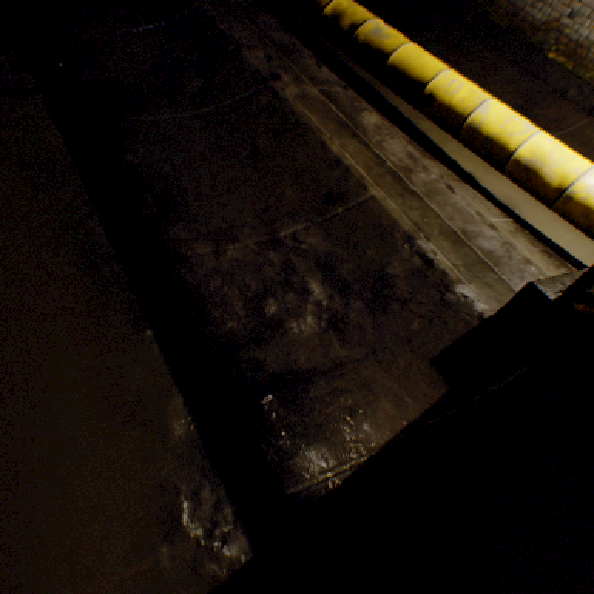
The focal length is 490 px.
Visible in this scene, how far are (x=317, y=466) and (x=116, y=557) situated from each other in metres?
0.81

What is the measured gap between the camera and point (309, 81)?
152 inches

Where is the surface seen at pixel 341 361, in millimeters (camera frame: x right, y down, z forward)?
(195, 304, 2367)

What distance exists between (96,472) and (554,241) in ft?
14.6

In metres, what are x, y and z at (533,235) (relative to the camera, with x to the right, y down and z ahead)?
(1.92, -0.51, 4.38)

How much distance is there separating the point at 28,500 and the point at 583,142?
23.0ft

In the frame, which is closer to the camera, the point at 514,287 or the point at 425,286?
the point at 425,286

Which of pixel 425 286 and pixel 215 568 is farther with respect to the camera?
pixel 425 286

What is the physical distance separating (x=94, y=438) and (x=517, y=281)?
2.37 m

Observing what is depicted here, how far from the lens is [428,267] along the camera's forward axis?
8.89ft

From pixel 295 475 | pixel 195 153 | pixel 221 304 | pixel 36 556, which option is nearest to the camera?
pixel 36 556

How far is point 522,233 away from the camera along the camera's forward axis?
429cm

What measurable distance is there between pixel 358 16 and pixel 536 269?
3.24m

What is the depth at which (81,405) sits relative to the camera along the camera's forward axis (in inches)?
73.2

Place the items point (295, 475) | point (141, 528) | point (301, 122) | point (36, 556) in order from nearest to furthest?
point (36, 556), point (141, 528), point (295, 475), point (301, 122)

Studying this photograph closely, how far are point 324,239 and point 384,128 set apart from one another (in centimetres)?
141

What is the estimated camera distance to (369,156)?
3.33 meters

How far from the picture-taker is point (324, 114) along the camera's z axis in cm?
352

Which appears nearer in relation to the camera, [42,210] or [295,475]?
[295,475]

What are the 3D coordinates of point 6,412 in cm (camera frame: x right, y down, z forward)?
(-108, 43, 171)

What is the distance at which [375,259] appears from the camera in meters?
2.75

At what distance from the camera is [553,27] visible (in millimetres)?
7051

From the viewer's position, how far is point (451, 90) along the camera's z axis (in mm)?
4479
